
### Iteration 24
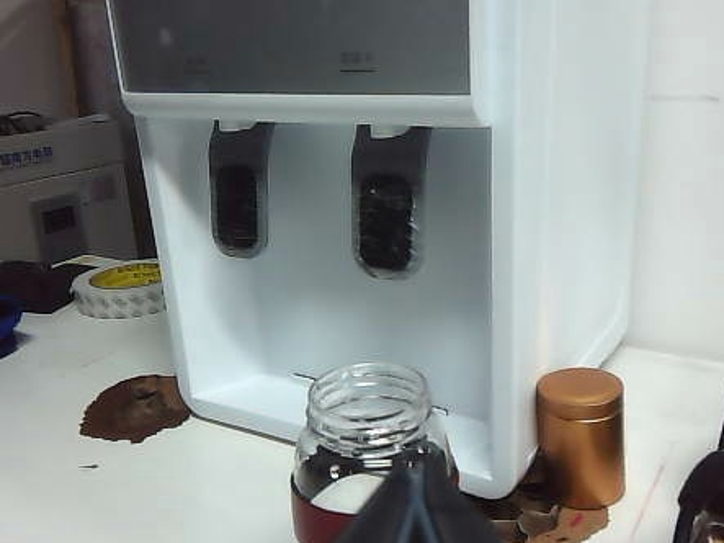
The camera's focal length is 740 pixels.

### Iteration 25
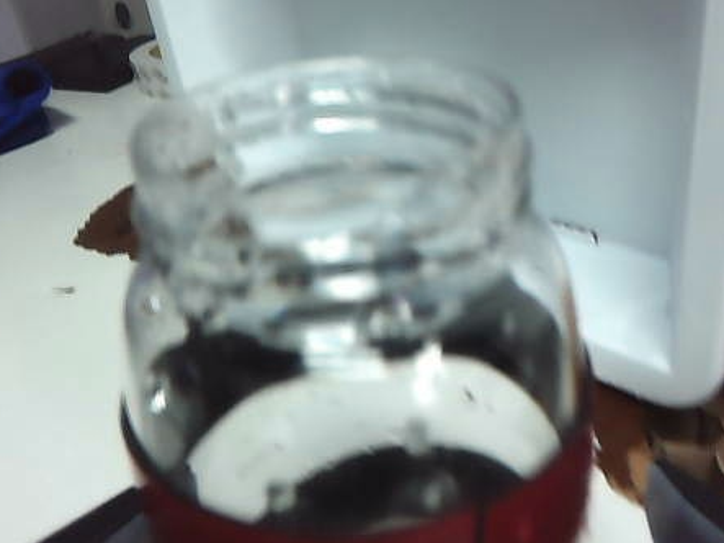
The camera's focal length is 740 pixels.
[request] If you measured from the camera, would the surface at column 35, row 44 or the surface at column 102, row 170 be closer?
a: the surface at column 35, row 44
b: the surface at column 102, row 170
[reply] b
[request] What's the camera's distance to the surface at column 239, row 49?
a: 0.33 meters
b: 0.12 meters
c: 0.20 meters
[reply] a
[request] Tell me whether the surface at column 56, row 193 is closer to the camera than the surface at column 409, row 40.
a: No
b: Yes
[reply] a
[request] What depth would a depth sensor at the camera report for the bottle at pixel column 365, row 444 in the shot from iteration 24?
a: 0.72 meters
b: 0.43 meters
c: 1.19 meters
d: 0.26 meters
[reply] d
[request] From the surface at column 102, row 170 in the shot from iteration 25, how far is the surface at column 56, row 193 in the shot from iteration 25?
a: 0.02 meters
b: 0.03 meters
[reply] b
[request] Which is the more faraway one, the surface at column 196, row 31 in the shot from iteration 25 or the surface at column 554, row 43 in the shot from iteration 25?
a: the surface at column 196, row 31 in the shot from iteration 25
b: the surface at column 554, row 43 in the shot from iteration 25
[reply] a
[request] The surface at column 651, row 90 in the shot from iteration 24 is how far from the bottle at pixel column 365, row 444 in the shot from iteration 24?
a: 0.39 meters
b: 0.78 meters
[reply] a
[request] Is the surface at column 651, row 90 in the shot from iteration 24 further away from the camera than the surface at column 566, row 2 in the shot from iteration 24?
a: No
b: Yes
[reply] b
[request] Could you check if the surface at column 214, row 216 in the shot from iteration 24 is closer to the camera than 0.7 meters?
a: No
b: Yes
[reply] b
